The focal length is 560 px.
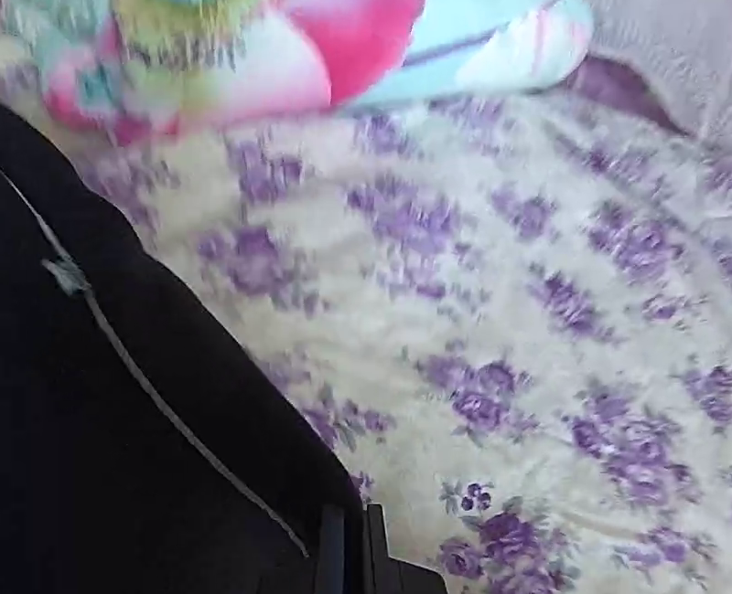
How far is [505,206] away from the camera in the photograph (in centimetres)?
35.2

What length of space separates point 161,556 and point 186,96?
214 millimetres

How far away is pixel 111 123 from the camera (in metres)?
0.269

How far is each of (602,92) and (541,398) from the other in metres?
0.378

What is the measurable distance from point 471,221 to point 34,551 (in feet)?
0.909

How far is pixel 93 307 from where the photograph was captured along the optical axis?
0.595ft

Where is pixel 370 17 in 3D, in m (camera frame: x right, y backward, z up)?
(0.003, -0.309, 0.168)

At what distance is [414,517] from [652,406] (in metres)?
0.155

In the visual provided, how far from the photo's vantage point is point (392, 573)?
3.64 inches

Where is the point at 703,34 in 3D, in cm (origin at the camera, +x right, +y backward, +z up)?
(29.9, -40.2, 24.8)

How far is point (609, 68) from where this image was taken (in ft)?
1.591

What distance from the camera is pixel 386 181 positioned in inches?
12.72

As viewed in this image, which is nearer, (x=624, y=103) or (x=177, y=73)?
(x=177, y=73)

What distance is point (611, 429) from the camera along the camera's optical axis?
0.785 feet

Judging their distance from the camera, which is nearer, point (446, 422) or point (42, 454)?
point (42, 454)

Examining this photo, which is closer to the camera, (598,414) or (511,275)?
(598,414)

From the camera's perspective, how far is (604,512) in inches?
7.94
